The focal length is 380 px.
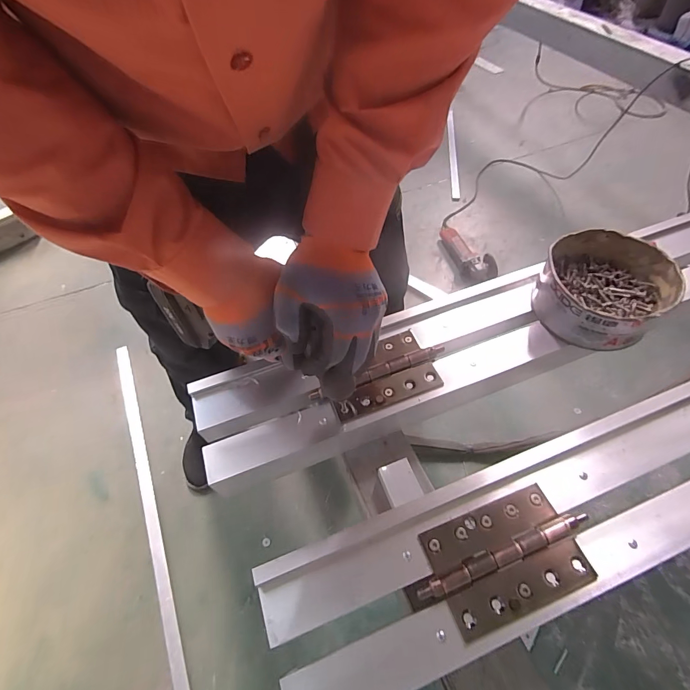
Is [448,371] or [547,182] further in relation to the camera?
[547,182]

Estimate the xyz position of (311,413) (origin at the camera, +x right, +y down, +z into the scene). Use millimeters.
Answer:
(-45, 91, 501)

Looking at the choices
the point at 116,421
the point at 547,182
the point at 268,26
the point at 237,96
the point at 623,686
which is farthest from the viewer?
the point at 547,182

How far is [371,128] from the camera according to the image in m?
0.28

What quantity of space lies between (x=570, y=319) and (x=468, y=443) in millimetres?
623

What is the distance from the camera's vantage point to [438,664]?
35.1 cm

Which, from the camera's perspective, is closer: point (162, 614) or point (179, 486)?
point (162, 614)

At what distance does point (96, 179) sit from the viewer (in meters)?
0.26

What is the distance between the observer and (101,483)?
1.05 m

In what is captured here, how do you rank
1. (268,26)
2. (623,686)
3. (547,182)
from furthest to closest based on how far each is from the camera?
1. (547,182)
2. (623,686)
3. (268,26)

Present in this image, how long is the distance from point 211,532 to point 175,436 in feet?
0.97

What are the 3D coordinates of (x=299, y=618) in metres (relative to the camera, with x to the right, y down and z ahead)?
(-0.045, 0.271, 0.375)

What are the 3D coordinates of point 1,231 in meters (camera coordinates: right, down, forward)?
(-1.509, -0.499, 1.668)

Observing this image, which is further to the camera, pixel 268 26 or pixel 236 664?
pixel 236 664

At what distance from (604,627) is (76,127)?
1233mm

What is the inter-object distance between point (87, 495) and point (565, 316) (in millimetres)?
1220

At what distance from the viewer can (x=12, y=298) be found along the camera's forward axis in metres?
1.49

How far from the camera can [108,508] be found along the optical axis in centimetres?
101.2

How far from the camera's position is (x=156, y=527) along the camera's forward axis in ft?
3.18

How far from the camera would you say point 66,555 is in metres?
0.95

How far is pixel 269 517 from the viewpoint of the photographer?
0.98 metres

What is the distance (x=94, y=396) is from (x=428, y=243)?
133.6 cm

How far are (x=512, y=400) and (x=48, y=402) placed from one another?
4.858 feet
